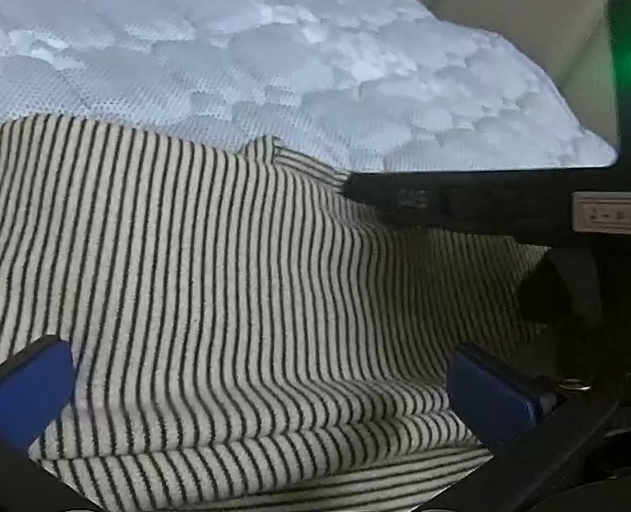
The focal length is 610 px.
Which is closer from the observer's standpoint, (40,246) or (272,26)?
(40,246)

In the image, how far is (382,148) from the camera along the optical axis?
37.0cm

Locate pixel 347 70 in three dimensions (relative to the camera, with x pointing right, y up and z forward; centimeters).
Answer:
(2.5, 13.3, 42.9)

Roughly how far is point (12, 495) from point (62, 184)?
12.0 centimetres

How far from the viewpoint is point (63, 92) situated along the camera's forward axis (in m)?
0.268

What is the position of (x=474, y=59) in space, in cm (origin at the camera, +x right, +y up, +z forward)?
(16.6, 19.8, 59.2)

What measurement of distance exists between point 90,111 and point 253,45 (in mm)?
157

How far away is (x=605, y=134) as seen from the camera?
64.5cm

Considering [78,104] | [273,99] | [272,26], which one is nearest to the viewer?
[78,104]

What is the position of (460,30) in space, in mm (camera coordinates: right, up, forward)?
(166, 247, 639)

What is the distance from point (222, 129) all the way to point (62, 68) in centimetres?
8.9

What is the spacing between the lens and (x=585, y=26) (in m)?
0.624

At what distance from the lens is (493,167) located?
0.424 metres

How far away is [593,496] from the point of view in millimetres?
68

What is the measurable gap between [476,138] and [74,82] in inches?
11.58

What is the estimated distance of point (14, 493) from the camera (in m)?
0.065

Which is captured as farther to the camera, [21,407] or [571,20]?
[571,20]

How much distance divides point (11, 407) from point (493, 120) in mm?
464

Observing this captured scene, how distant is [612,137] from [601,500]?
67.3 centimetres

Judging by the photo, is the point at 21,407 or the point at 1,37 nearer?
the point at 21,407

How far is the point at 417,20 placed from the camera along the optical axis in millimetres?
607

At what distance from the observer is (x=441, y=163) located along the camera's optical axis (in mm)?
389

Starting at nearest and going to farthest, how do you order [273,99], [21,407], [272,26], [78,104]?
[21,407]
[78,104]
[273,99]
[272,26]
